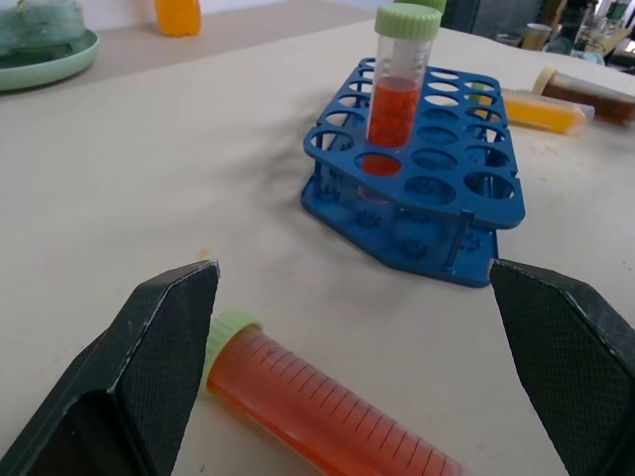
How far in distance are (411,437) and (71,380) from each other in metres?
0.12

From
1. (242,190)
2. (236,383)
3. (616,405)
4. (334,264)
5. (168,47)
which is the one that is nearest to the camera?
(616,405)

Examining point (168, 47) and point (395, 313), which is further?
point (168, 47)

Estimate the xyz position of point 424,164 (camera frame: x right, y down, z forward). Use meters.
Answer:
(0.065, -0.046, 0.239)

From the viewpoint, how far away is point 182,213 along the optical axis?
0.25 metres

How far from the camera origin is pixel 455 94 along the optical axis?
1.061ft

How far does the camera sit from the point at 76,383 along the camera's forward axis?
2.22 inches

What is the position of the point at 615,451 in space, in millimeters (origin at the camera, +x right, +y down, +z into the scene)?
(48, 34, 62)

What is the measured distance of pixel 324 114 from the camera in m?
0.27

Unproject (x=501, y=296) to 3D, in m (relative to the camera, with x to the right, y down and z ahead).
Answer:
(0.045, 0.014, 0.095)

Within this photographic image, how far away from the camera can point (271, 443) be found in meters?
0.15

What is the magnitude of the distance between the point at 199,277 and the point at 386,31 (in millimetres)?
176

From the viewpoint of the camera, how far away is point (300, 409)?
140 mm

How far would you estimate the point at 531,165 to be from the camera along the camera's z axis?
0.33 m

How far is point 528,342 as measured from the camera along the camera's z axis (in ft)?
0.27

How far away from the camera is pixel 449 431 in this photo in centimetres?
15.2

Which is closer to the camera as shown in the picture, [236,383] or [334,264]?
[236,383]

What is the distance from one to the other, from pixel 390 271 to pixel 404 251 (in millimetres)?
17

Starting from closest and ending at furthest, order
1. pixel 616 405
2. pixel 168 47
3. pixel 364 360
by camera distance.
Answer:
pixel 616 405 → pixel 364 360 → pixel 168 47

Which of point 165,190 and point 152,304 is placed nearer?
point 152,304

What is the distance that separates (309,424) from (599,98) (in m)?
0.47

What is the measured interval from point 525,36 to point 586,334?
1.47m

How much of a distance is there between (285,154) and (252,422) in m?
0.21
